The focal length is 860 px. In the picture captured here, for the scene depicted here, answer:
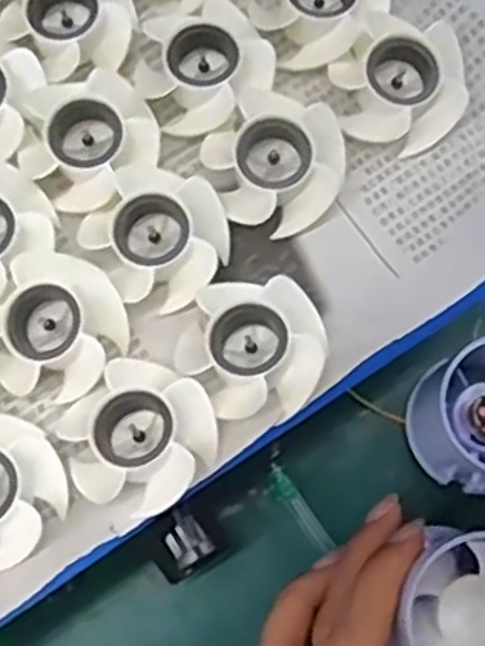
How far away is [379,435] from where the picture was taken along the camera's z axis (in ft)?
1.136

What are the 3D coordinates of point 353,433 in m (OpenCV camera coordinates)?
(0.045, 0.045, 0.346)

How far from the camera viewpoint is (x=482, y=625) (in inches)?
10.24

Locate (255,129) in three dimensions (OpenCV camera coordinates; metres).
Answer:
(0.004, -0.059, 0.268)

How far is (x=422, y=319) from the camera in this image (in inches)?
10.44

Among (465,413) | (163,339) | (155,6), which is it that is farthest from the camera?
(465,413)

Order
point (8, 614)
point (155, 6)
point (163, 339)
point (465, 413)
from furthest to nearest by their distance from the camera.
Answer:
point (465, 413) → point (155, 6) → point (163, 339) → point (8, 614)

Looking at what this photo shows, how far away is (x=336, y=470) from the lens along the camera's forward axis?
1.123 ft

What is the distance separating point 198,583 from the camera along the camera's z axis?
0.338 m

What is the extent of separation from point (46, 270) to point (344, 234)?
0.094 meters

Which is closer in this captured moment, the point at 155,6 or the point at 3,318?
the point at 3,318

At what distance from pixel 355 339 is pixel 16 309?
0.336 feet

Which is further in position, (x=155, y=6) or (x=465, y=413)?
(x=465, y=413)

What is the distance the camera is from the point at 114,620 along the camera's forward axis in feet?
1.090

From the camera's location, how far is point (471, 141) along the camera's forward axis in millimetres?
284

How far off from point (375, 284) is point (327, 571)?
0.099 meters

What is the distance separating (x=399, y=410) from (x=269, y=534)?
7.2 centimetres

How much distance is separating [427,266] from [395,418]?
9.5 centimetres

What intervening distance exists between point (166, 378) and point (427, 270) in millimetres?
88

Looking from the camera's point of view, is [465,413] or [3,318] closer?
[3,318]

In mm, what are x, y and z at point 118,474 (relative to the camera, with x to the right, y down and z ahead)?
(-34, 42, 239)

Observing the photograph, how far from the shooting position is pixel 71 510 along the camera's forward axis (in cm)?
25.4

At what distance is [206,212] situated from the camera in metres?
0.270
